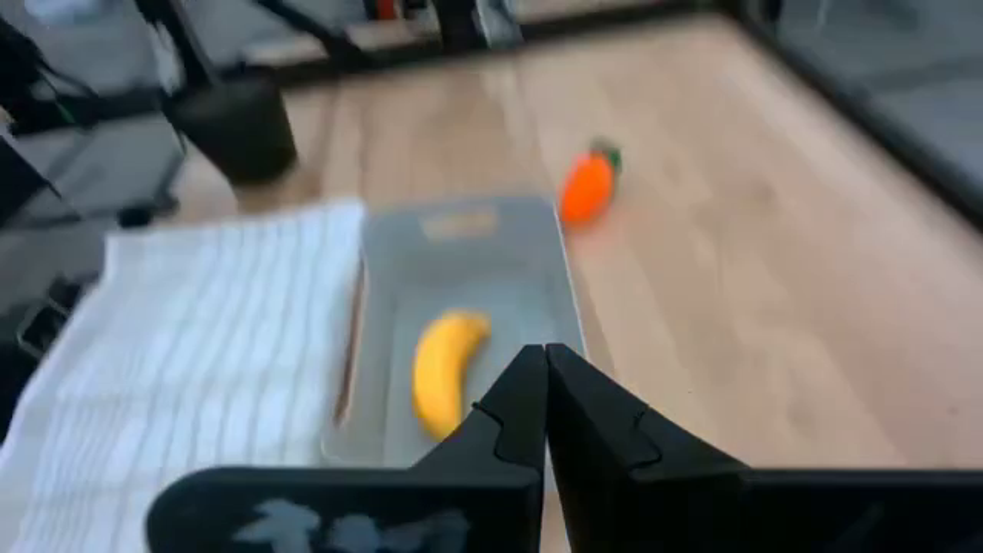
The left-right offset of the carrot with respect to the end effector is 6.8 cm to the right.
Reaching the banana means the fingers travel 4.0 cm to the left, 10.7 cm down and 17.4 cm forward.
The along-axis distance from the fingertips to the carrot works out to 32.7 cm.
